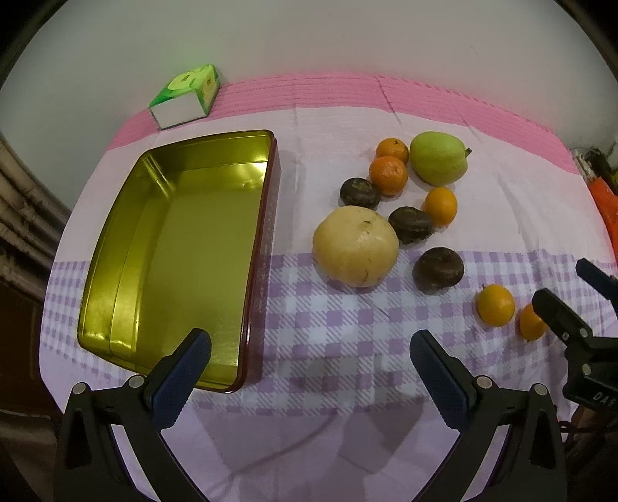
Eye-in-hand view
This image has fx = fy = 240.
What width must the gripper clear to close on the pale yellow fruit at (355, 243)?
It measures about 6.1 cm.
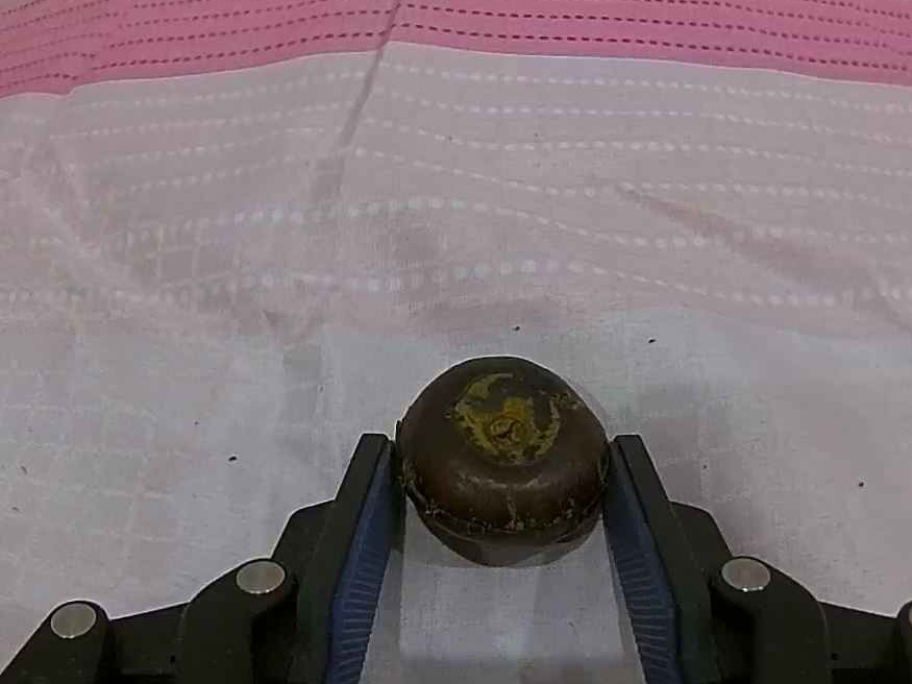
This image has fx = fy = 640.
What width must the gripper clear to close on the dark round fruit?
It measures about 3.5 cm.
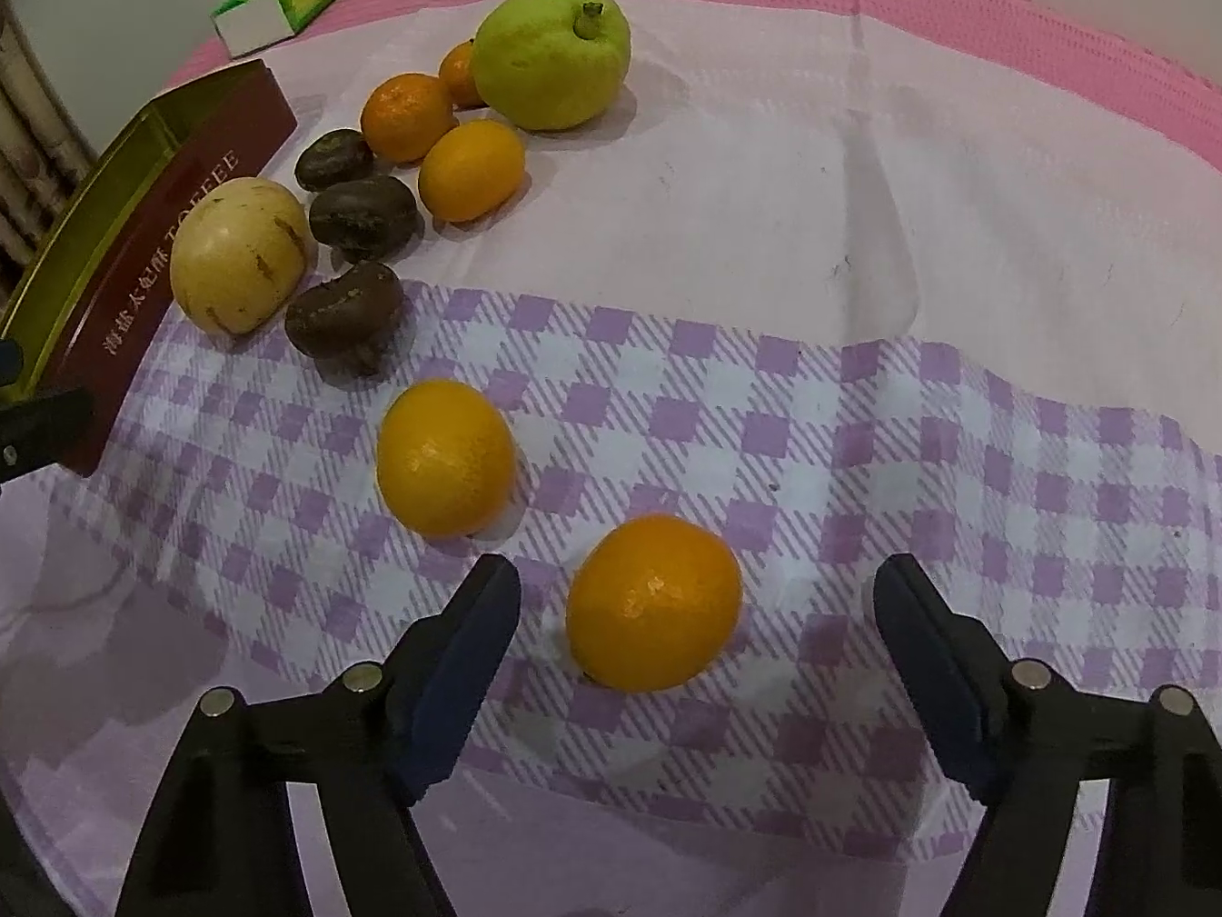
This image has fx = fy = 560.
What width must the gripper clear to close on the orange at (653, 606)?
It measures about 3.3 cm.
